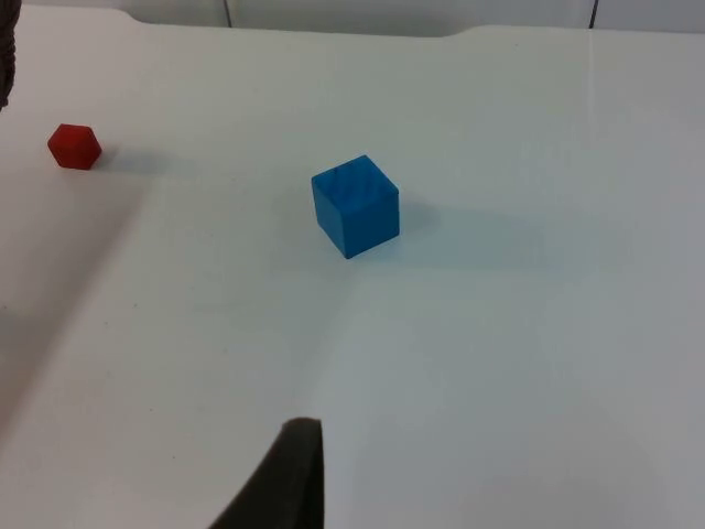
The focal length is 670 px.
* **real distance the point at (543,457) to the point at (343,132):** 34.4 centimeters
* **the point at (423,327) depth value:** 46.5 centimeters
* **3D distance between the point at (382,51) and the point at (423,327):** 35.5 centimeters
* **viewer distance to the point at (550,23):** 69.6 centimeters
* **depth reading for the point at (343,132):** 61.2 centimeters
